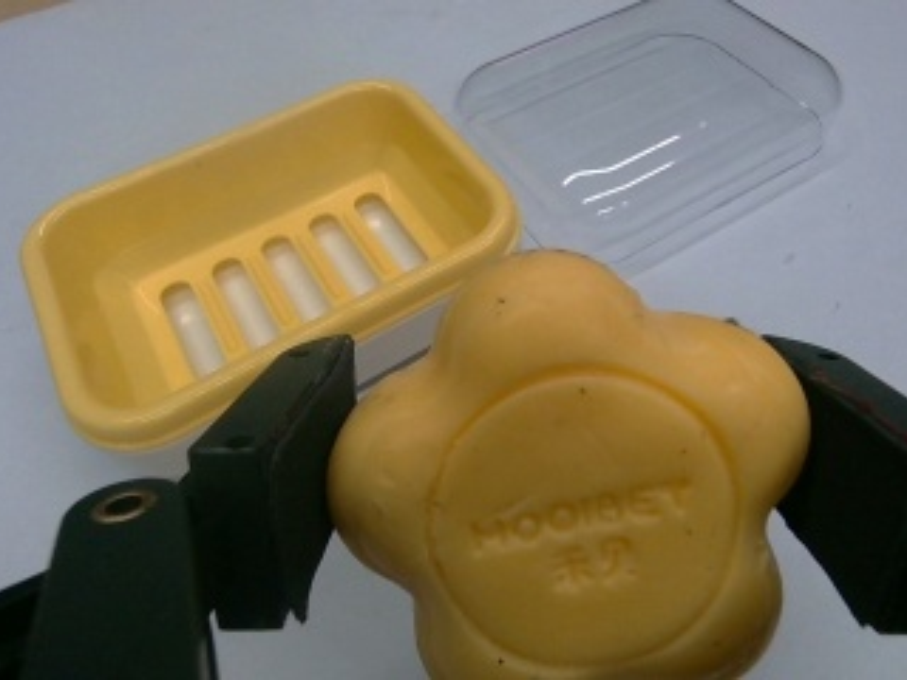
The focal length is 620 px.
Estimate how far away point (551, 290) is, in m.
0.067
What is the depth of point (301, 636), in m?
0.151
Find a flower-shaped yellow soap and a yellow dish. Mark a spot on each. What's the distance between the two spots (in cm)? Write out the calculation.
Flower-shaped yellow soap: pixel (565, 463), depth ~ 6.5 cm
Yellow dish: pixel (304, 230), depth ~ 21.0 cm
Gap in the image plane ~ 8.8 cm
Depth gap = 21.0 - 6.5 = 14.5 cm
Straight-line distance = sqrt(gap in the image plane**2 + depth gap**2) = sqrt(8.8**2 + 14.5**2) = 17.0 cm
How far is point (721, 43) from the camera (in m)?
0.274
